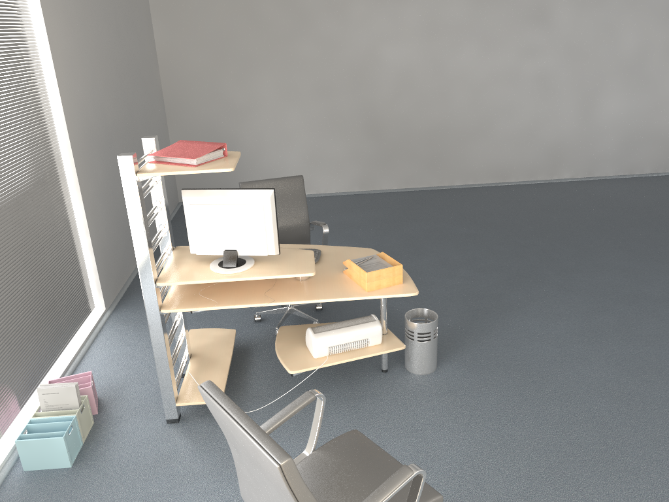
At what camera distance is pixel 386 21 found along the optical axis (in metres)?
6.91

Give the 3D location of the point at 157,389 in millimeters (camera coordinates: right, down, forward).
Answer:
(-1120, 880, 3672)

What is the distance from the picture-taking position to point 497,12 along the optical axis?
22.8ft

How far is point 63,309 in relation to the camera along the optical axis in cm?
404

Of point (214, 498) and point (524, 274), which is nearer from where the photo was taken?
point (214, 498)

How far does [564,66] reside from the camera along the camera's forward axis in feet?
23.7

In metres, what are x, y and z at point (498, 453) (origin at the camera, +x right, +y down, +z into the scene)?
(0.85, 1.05, 3.00)

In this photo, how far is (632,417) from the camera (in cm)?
321

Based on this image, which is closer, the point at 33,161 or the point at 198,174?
the point at 33,161

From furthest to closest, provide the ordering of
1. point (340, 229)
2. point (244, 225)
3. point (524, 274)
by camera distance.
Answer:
point (340, 229), point (524, 274), point (244, 225)

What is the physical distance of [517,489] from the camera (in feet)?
9.08

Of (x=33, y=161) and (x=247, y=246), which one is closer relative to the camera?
(x=247, y=246)

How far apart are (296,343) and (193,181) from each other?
4.45m

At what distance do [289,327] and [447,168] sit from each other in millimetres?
4512

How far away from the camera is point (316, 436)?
7.51ft

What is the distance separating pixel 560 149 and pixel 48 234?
246 inches

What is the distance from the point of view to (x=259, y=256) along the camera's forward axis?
130 inches

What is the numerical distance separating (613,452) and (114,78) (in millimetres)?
4868

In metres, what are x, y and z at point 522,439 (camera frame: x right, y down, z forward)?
(1.00, 1.00, 3.09)

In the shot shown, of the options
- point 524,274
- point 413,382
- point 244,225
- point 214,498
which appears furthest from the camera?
point 524,274

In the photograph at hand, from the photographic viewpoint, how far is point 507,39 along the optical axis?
7065mm

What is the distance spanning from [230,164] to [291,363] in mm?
1214

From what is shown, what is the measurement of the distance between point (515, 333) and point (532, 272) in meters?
1.12
